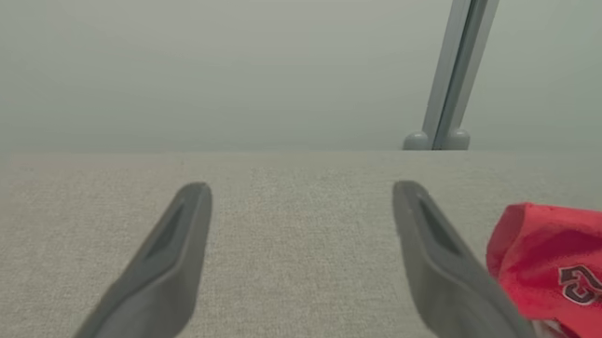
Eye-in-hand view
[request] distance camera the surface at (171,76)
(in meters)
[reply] 0.622
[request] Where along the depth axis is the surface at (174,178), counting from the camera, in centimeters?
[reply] 36.2
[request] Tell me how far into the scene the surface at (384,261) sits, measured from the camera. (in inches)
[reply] 11.0
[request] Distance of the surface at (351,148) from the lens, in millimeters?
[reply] 732
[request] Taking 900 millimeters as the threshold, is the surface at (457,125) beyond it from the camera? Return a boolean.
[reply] False
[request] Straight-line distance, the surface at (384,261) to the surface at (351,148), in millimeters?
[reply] 462
